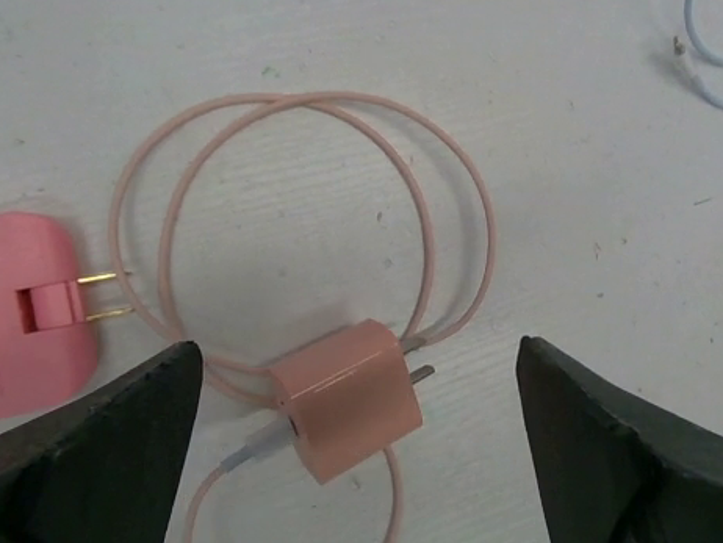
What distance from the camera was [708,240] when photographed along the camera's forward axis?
0.281 metres

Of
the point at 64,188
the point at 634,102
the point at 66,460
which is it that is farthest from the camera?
the point at 634,102

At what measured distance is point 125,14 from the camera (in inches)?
8.65

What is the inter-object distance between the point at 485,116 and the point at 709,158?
0.118 meters

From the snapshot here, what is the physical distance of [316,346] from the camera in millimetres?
217

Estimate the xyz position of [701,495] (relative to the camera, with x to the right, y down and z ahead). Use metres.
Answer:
(0.037, 0.024, 0.065)

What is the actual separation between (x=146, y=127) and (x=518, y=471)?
0.667ft

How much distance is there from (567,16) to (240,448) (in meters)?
0.227

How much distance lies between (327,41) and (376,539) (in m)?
0.198

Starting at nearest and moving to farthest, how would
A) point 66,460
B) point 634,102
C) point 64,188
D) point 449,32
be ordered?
point 66,460 < point 64,188 < point 449,32 < point 634,102

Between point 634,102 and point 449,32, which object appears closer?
point 449,32

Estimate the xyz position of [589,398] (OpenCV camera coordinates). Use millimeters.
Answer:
(39, 22, 103)

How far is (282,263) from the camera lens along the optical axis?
0.771ft

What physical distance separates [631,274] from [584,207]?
0.039 m

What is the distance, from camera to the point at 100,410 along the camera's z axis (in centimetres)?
10.2

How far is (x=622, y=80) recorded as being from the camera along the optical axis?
268 mm

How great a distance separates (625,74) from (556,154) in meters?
0.053

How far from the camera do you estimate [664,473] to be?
73 millimetres

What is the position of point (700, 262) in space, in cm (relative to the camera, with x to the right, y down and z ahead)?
(16.1, -0.4, 28.0)

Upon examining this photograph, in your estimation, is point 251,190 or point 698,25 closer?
point 251,190

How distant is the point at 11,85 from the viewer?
21.2 cm

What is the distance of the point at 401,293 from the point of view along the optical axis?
24.6 cm
